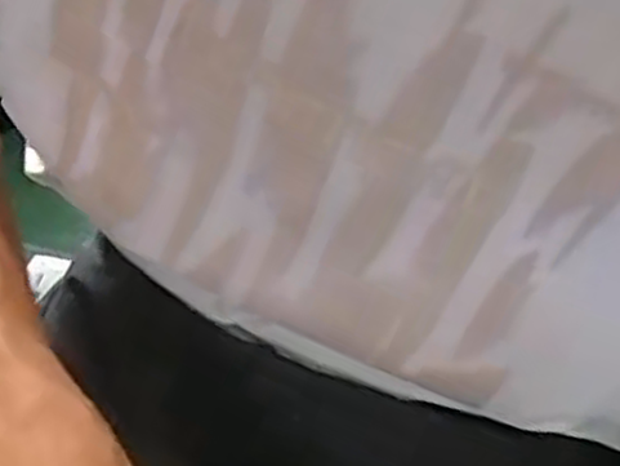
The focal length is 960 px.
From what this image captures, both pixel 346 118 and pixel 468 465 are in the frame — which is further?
pixel 468 465

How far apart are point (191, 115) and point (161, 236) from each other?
0.058 metres

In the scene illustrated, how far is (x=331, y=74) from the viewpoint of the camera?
29.1cm

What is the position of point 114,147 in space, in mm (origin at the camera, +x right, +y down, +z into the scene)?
(-75, -33, 362)

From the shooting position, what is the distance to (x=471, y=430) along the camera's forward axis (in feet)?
1.552

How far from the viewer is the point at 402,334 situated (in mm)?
346

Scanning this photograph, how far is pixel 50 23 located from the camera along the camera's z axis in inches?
13.13

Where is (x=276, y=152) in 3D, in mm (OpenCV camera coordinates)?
(-12, -27, 323)

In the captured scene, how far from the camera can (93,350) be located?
0.480 metres

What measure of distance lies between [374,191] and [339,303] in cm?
5.1

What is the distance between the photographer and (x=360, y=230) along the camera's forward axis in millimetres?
332

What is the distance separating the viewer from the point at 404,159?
0.308 meters

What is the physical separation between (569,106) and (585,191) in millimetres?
29

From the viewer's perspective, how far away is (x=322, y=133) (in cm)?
30.8

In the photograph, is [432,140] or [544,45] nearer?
[544,45]

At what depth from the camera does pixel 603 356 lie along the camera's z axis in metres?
0.318

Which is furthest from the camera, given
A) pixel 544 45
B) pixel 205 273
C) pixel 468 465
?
pixel 468 465

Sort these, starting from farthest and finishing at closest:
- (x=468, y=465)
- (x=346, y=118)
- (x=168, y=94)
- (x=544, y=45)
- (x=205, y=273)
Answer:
(x=468, y=465), (x=205, y=273), (x=168, y=94), (x=346, y=118), (x=544, y=45)

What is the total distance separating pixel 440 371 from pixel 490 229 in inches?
2.32

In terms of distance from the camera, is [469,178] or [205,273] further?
[205,273]

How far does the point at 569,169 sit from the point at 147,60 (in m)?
0.140

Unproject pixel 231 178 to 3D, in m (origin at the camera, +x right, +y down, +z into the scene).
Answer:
(-0.028, -0.019, 0.339)
